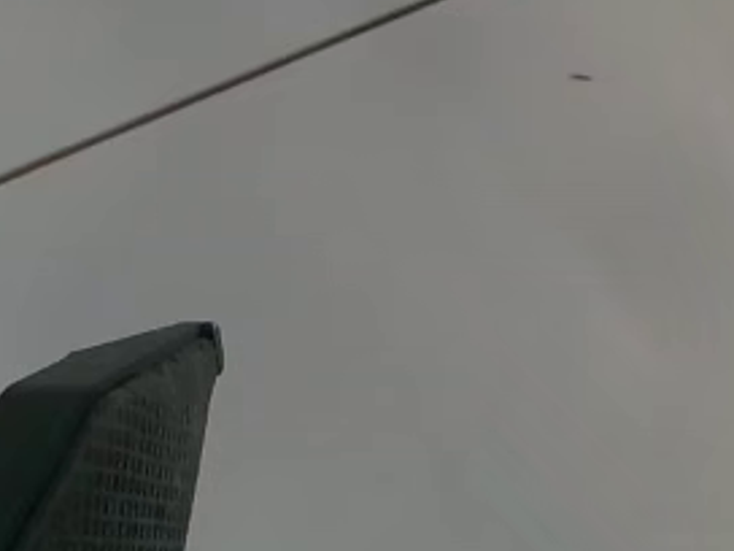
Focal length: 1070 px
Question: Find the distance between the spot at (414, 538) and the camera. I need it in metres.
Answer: Close to 0.144 metres.

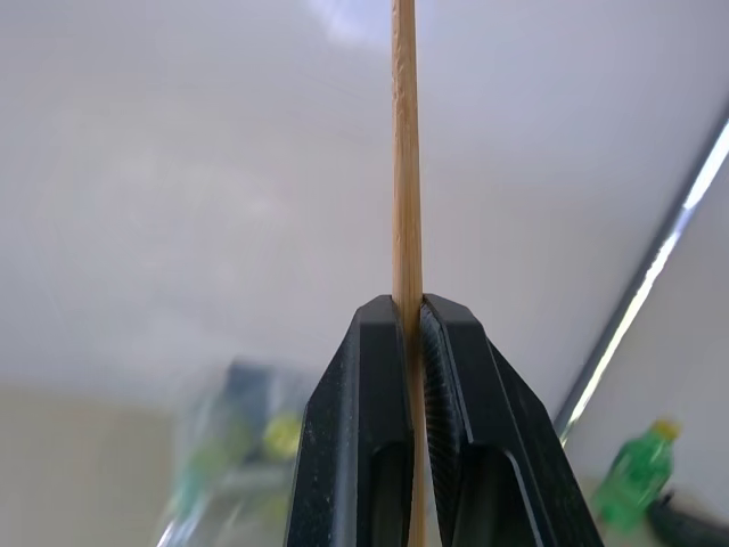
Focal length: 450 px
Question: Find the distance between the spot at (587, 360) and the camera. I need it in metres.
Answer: Close to 0.937 metres.

